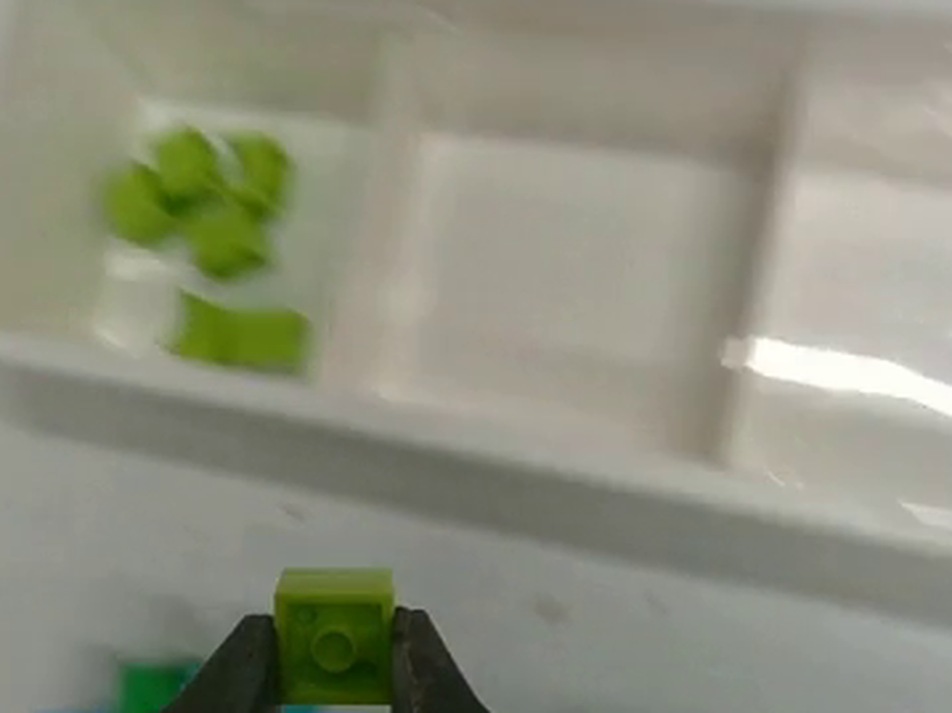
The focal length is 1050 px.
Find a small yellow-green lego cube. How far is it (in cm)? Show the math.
Pixel: (332, 610)
Endpoints: (335, 571), (335, 703)
Span in the image = 703 − 571 = 132 px
Real span ≈ 1.8 cm
Depth = focal length × real span / span in the image = 1050 × 1.8 / 132 = 14.3 cm
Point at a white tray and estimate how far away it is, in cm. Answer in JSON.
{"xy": [780, 292], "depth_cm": 24.4}
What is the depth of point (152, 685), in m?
0.261
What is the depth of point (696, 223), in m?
0.249
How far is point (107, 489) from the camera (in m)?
0.290
